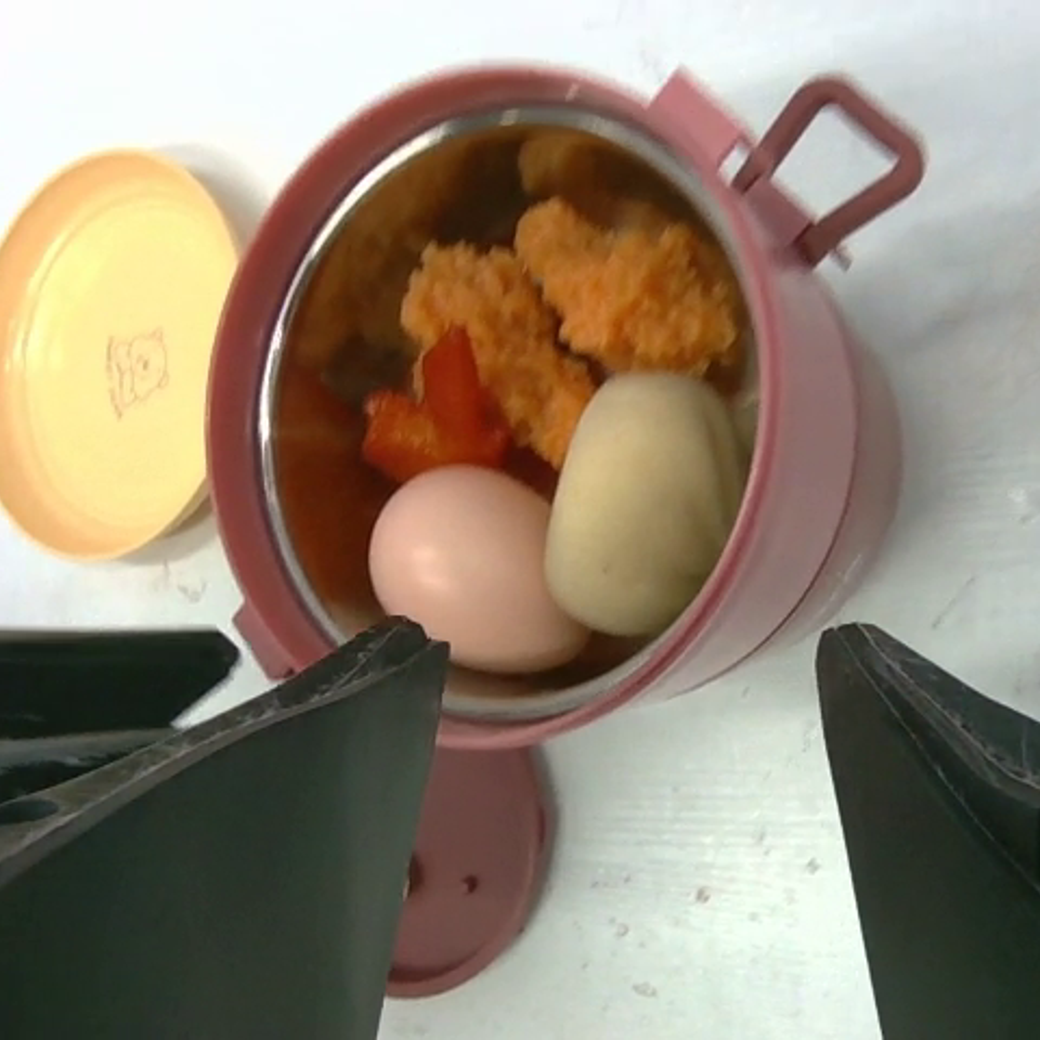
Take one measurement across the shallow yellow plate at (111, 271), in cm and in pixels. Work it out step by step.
Real size ≈ 20.0 cm
Opposite edges: (68, 554), (125, 153)
Size in pixels = √((125 - 68)² + (554 - 153)²) = 405 px
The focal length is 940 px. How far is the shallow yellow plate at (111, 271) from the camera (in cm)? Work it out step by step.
Depth = focal length · real size / size in pixels = 940 · 20.0 / 405 = 46.4 cm
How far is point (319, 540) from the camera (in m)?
0.247
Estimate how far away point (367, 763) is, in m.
0.113
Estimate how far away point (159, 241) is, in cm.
46.5
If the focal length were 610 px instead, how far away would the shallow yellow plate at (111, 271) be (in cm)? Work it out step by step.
Depth = focal length · real size / size in pixels = 610 · 20.0 / 405 = 30.1 cm
